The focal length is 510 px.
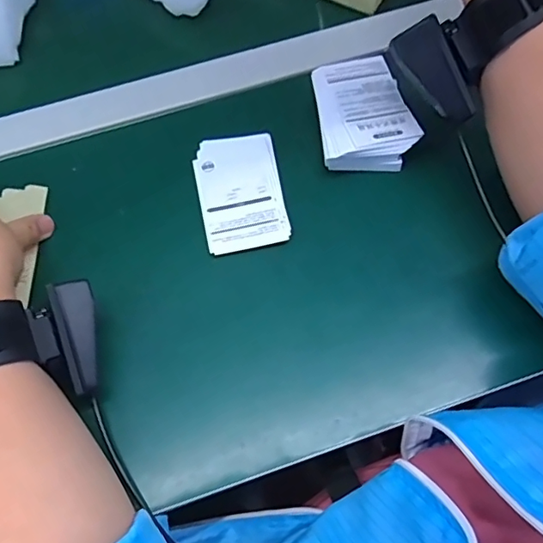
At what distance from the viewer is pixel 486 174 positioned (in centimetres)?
37.1

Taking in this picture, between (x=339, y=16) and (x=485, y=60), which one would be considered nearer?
(x=485, y=60)

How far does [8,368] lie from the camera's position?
10.66 inches

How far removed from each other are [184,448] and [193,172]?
20.9 centimetres

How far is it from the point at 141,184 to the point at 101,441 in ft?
0.656

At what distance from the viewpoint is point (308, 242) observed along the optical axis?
0.382 m

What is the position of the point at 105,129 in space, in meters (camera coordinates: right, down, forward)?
(-0.139, -0.117, 0.432)

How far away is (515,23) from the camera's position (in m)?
0.323

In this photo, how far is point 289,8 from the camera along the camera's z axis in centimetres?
51.2

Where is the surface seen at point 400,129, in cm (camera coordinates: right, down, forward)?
(9.6, -10.5, 39.7)

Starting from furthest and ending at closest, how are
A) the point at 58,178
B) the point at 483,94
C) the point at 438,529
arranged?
the point at 58,178
the point at 483,94
the point at 438,529

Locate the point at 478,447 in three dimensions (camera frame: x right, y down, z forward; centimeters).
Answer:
(10.2, 8.7, 25.1)

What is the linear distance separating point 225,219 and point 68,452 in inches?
7.69

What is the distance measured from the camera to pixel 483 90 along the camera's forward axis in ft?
1.187

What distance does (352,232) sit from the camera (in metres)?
0.387

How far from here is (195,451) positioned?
31.9cm

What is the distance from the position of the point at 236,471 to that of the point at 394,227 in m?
0.206

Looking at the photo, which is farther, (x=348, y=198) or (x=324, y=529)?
(x=348, y=198)

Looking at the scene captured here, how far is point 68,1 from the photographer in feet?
1.734

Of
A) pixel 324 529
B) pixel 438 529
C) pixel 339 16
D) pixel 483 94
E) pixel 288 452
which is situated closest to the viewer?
pixel 438 529

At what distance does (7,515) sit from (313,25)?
18.93 inches

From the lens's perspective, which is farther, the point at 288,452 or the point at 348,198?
the point at 348,198

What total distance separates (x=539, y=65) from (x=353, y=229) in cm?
15.5
